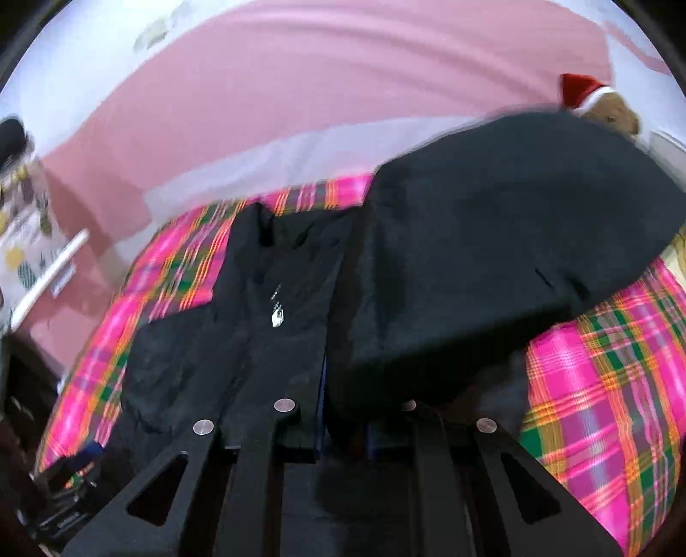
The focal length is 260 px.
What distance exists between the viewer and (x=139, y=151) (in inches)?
24.63

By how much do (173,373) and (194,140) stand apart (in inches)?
27.30

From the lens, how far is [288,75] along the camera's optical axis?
0.501m

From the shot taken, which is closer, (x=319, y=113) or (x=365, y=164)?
(x=319, y=113)

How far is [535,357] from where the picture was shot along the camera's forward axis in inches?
10.15

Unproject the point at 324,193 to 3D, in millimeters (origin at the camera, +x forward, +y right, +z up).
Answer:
(649, -41, 241)

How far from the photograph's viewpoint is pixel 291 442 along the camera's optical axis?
63mm

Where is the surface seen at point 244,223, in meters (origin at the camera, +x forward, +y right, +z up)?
(0.425, -0.166, 0.112)

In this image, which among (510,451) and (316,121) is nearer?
(510,451)

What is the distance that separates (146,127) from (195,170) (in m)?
0.264

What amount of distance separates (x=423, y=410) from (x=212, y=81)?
2.739 feet

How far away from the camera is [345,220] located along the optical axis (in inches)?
16.30

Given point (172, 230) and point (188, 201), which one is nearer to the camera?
point (172, 230)

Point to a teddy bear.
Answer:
[609, 112]

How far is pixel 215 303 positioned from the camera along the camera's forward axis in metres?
0.372

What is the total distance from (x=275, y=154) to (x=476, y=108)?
1.880ft

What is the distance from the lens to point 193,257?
21.67 inches

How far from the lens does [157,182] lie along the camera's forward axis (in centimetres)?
71.5
